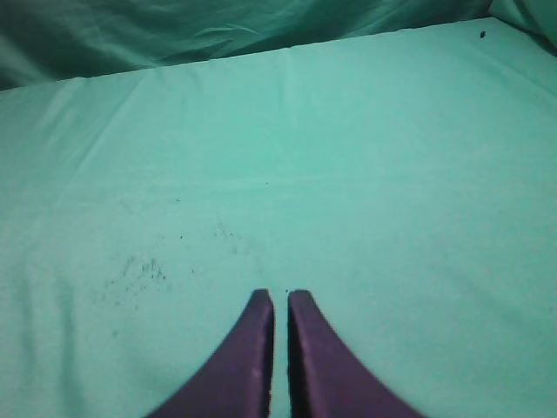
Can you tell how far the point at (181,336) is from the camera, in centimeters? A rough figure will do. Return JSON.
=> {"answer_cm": 28}
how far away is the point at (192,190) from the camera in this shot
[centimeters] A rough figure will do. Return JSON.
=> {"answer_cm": 41}
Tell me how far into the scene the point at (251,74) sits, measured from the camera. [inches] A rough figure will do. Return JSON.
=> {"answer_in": 24}
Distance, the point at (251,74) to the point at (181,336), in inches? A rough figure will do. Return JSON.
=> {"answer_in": 16}
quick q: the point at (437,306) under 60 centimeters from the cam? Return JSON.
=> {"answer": true}
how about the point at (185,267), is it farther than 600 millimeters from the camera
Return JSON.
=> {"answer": false}
